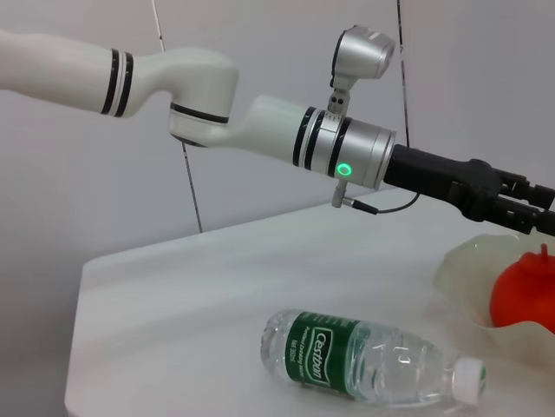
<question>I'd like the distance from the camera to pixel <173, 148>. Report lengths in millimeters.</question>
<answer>851 millimeters</answer>
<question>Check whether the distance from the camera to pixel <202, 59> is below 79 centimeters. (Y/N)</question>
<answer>Y</answer>
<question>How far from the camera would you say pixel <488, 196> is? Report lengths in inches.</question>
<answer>17.8 inches</answer>
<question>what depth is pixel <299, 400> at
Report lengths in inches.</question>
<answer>17.2 inches</answer>
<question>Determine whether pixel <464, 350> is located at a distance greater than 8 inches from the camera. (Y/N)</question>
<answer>Y</answer>
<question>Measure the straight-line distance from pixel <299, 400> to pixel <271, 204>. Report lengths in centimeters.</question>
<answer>52.3 centimeters</answer>
